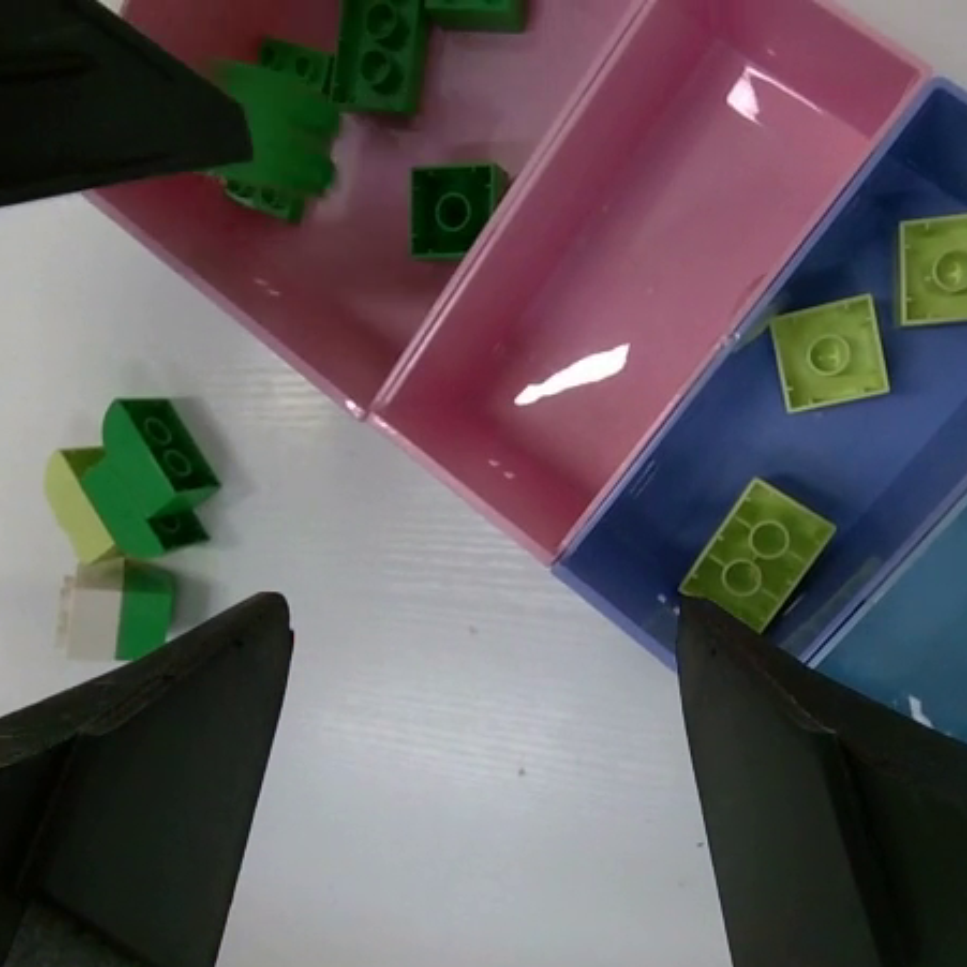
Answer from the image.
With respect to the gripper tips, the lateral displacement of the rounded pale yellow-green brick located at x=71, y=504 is 18.1 cm to the left.
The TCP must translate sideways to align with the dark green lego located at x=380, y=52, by 4.4 cm to the left.
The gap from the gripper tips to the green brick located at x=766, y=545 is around 16.3 cm.
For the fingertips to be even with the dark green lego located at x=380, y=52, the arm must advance 24.3 cm.
